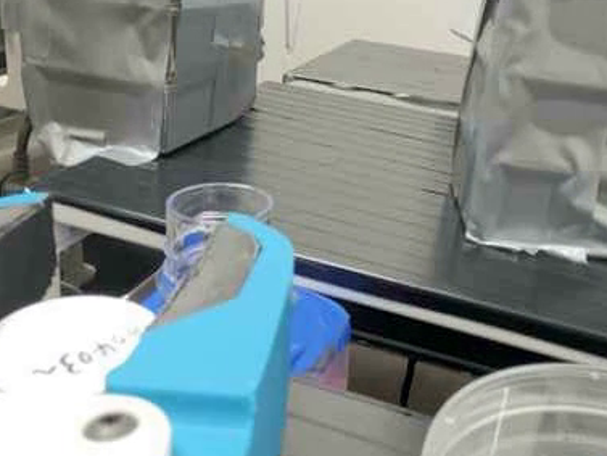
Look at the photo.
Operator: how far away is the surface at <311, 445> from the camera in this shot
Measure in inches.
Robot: 6.7 in.
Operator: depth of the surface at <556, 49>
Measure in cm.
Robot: 25.9 cm.
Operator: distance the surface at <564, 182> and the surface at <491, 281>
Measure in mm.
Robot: 54 mm.
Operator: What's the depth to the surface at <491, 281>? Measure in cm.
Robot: 26.2 cm.
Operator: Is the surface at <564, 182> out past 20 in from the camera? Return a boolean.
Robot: False
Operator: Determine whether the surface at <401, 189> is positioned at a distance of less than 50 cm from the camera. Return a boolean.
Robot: True
